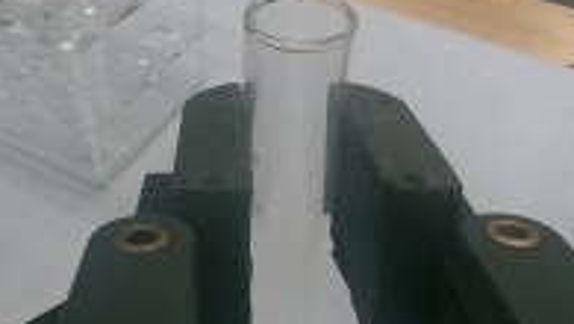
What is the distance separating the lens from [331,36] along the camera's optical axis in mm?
94

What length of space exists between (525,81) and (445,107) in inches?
2.00

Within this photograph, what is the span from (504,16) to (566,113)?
0.396 ft

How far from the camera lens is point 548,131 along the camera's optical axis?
1.007 feet

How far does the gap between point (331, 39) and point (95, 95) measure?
0.17 m

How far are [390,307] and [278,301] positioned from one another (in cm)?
3.1

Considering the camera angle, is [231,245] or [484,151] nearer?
[231,245]

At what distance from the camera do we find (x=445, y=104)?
1.032ft

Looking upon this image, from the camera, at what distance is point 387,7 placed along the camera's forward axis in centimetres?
41.6

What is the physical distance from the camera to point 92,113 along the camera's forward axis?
24.0cm

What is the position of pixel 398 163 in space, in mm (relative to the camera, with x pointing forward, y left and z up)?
(83, -14, 0)

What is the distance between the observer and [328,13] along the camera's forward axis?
0.307ft

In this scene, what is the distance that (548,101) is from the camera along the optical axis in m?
0.32

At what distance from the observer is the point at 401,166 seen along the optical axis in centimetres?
8.2

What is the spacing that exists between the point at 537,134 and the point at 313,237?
231 mm

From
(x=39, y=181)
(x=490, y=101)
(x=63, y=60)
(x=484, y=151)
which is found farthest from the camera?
(x=490, y=101)

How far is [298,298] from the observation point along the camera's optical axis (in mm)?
112

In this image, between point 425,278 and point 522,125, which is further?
point 522,125

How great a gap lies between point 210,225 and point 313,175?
0.02 meters

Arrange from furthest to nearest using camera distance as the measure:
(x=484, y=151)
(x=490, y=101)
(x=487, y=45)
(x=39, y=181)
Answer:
(x=487, y=45), (x=490, y=101), (x=484, y=151), (x=39, y=181)

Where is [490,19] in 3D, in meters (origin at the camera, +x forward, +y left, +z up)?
(0.413, -0.128, 0.091)

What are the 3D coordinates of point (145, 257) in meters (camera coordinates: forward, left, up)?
(0.069, 0.015, -0.010)

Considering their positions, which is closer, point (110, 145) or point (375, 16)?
point (110, 145)
